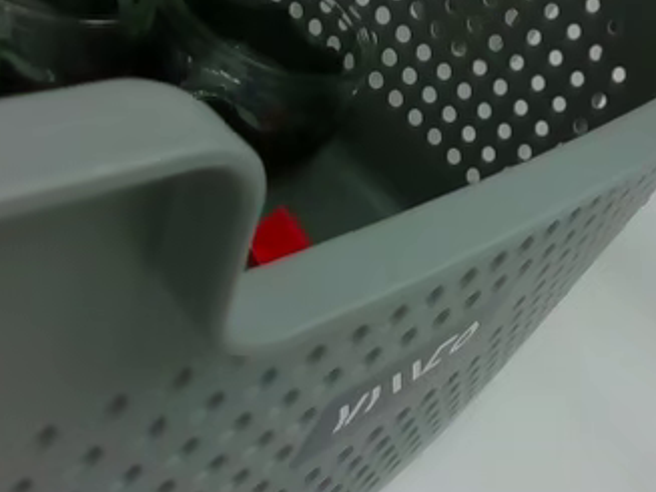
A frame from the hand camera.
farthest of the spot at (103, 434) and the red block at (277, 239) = red block at (277, 239)
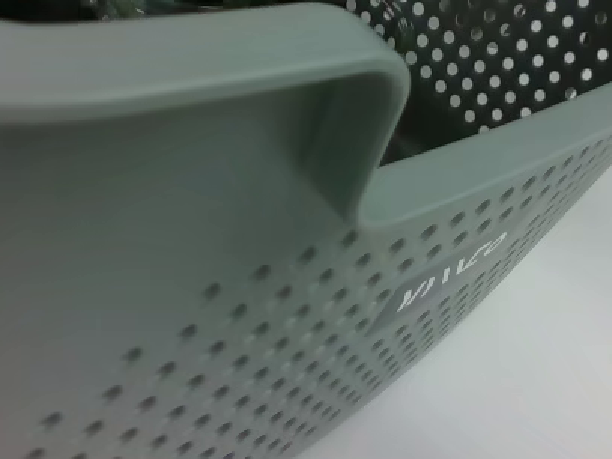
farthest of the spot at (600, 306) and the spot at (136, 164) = spot at (600, 306)
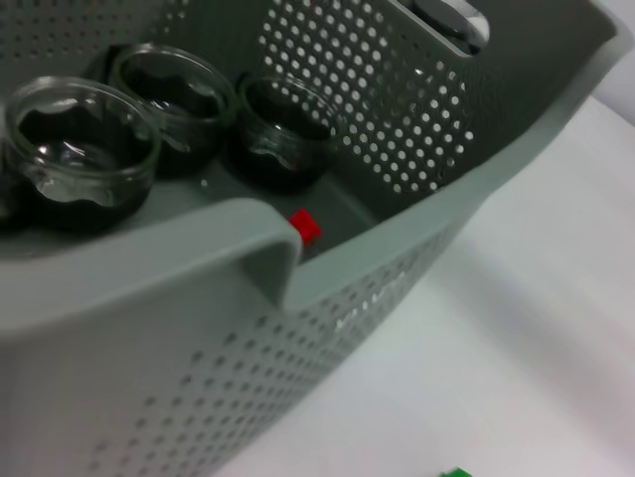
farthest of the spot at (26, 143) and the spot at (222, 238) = spot at (26, 143)
